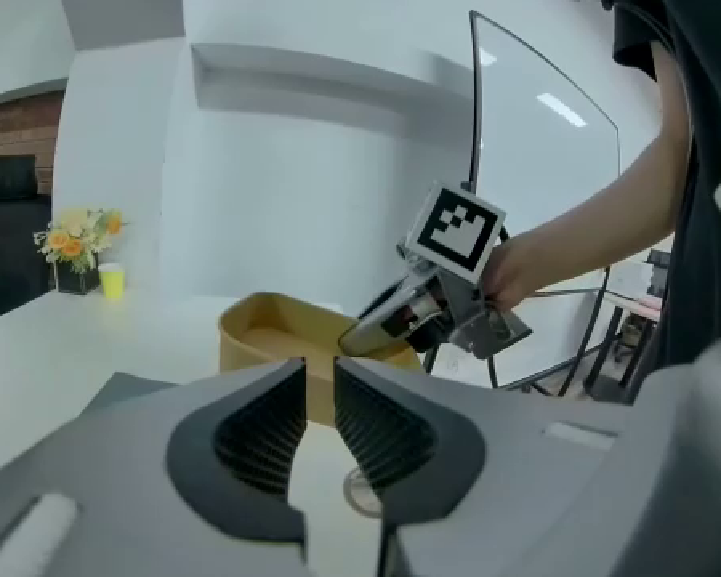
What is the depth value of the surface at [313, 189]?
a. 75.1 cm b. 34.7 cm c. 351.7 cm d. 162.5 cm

a

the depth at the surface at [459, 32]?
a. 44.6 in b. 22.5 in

b

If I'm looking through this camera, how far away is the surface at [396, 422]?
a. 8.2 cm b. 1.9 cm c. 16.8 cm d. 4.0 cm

a

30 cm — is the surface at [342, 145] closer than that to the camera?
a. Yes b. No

b

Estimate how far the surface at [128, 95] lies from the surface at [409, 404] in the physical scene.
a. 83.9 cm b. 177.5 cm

a

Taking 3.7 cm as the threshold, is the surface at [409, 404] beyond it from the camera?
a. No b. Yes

b

